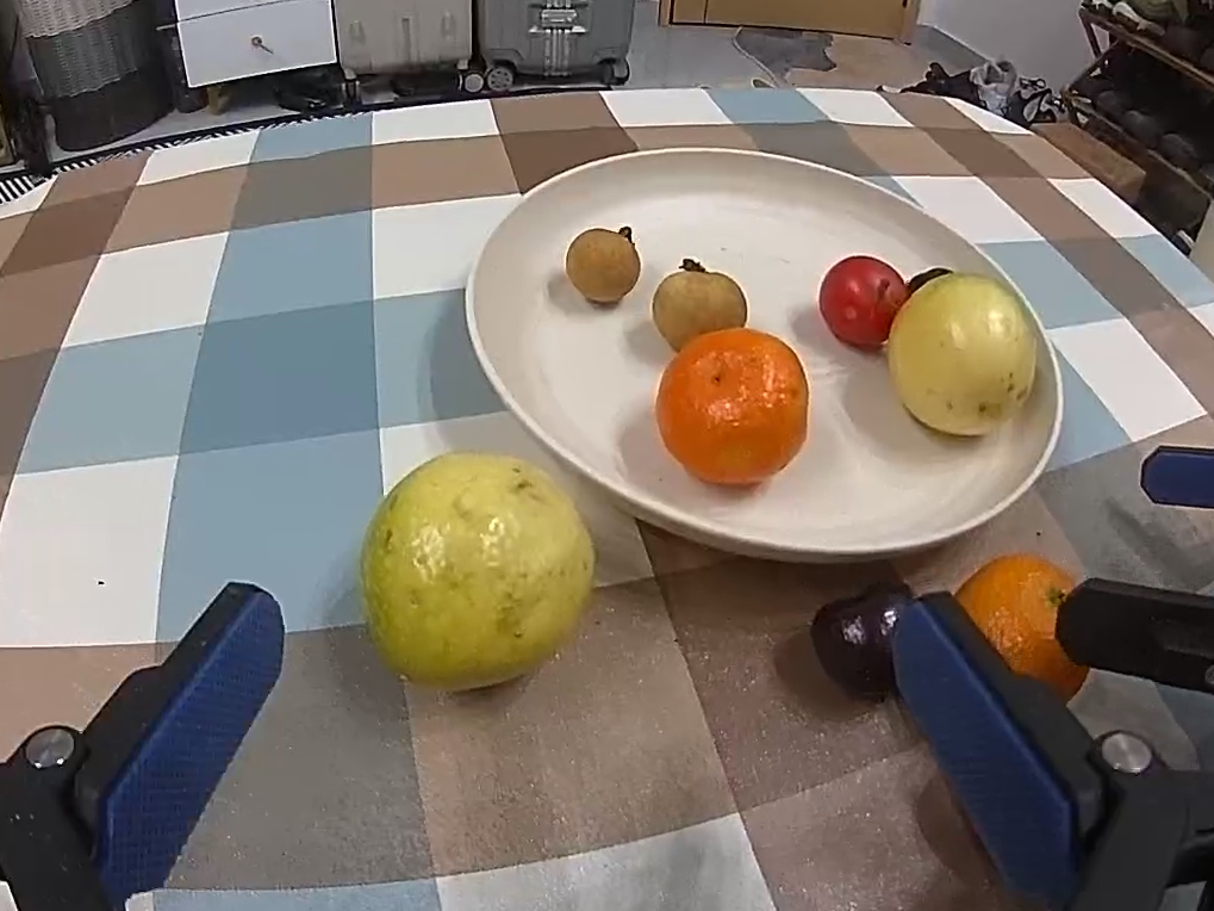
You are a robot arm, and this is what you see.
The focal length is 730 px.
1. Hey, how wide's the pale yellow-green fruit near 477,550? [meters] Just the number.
0.046
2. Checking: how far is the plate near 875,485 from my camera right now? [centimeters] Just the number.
20.2
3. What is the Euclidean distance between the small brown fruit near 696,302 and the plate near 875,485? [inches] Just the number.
3.0
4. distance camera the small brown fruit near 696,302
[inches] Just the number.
8.7
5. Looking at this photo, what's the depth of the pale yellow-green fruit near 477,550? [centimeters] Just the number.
13.2
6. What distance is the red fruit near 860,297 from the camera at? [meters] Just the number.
0.229
